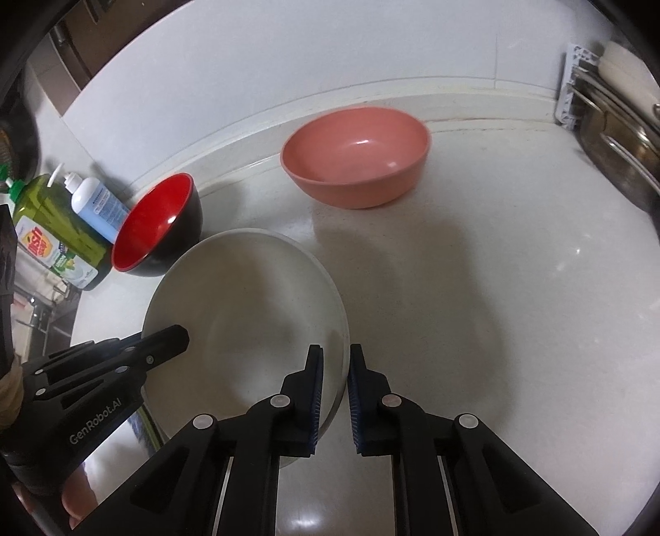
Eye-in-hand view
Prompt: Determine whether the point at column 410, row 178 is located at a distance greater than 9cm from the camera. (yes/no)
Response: yes

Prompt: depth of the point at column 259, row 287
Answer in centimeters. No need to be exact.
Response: 16cm

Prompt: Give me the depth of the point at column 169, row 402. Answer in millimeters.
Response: 116mm

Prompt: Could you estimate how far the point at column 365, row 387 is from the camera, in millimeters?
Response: 84mm

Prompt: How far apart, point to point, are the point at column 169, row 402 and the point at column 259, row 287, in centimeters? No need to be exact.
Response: 9cm

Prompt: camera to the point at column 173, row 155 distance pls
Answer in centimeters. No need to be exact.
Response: 26cm

